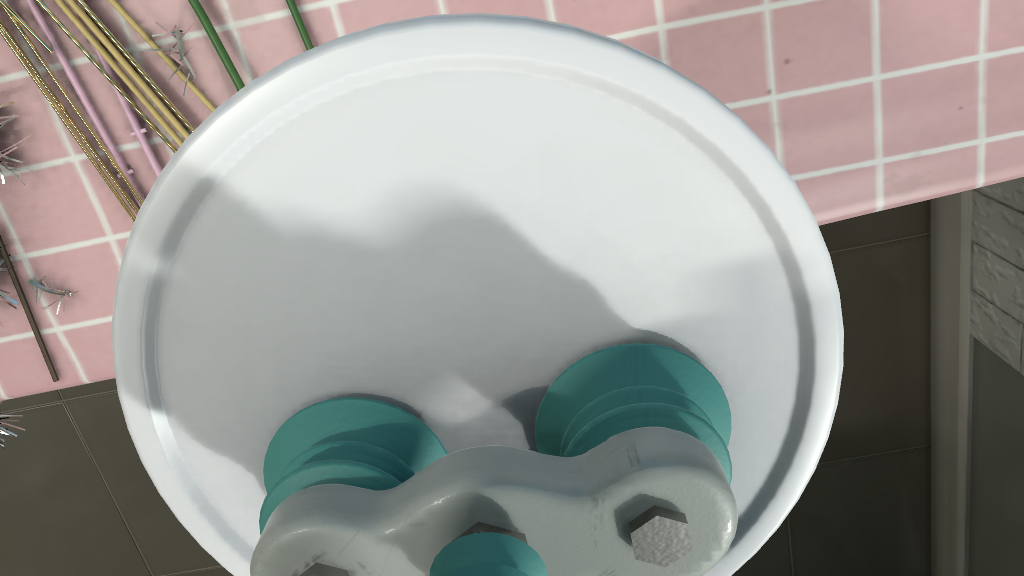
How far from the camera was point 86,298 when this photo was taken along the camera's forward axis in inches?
16.27

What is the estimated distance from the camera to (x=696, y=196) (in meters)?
0.113

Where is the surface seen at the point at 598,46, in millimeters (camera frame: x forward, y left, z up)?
(103, -12, 33)

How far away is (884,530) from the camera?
1406mm

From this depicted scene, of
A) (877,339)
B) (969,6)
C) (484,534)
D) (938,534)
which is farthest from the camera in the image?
(938,534)

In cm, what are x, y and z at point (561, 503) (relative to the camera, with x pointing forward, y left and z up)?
(10.3, -0.7, -2.9)

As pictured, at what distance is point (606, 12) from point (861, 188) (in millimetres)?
160

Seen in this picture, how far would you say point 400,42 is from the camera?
103mm

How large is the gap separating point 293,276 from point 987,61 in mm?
377

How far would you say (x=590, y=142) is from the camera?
0.361 ft

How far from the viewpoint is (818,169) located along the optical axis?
385 mm

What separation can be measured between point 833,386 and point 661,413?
0.034 meters

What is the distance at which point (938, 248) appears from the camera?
45.97 inches

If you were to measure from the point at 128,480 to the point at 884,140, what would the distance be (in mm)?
1393

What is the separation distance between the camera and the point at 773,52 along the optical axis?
36.3 centimetres

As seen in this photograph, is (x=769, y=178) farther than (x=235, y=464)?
No

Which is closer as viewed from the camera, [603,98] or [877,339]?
[603,98]

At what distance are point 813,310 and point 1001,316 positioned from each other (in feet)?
3.677

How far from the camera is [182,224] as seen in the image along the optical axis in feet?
0.375

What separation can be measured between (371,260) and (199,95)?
0.297 m

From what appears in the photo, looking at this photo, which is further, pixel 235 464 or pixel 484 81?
pixel 235 464

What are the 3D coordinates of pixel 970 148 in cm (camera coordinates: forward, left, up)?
(38.0, -23.1, 7.0)

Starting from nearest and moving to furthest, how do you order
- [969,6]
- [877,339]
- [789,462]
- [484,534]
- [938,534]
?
[484,534], [789,462], [969,6], [877,339], [938,534]
